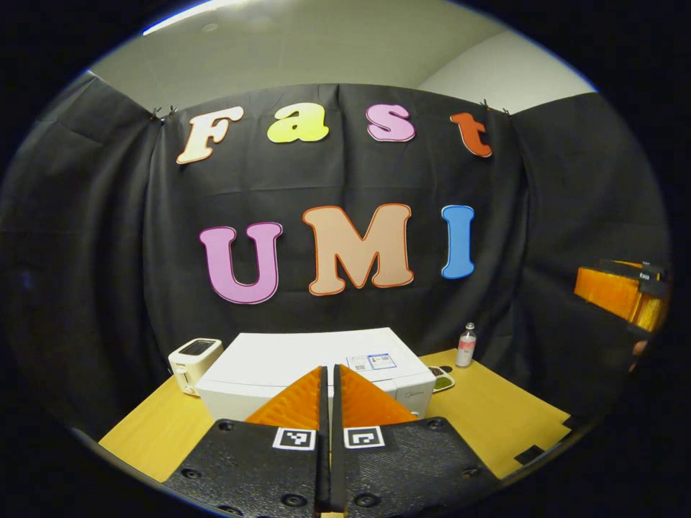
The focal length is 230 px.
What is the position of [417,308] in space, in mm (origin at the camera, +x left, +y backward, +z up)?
(-253, -762, -193)

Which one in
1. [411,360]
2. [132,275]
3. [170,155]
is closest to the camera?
[411,360]

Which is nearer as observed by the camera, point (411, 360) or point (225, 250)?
point (411, 360)

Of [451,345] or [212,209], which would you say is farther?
[451,345]

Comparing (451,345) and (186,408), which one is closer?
(186,408)

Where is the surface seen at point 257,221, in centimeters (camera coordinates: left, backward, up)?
(28.4, -69.9, 14.1)

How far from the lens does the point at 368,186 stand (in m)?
0.736

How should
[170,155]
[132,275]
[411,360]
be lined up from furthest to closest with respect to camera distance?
[170,155]
[132,275]
[411,360]

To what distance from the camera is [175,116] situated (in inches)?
25.23

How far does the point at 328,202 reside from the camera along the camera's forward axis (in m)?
0.724

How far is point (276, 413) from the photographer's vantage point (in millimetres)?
77

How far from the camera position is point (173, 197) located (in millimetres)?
660

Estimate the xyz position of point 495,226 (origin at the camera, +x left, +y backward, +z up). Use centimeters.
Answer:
(-60.8, -77.9, 14.9)

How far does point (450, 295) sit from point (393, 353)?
47.7 centimetres

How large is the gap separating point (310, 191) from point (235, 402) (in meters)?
0.685

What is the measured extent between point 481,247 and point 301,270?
68.3 centimetres

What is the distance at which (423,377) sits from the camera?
0.313 m

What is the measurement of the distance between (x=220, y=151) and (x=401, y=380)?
0.949 m

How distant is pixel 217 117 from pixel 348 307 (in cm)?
101.0

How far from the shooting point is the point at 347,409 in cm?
8.5

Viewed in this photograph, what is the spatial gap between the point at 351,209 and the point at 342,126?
382 mm

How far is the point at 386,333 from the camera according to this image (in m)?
0.526

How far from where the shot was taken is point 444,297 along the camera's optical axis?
78.0 centimetres
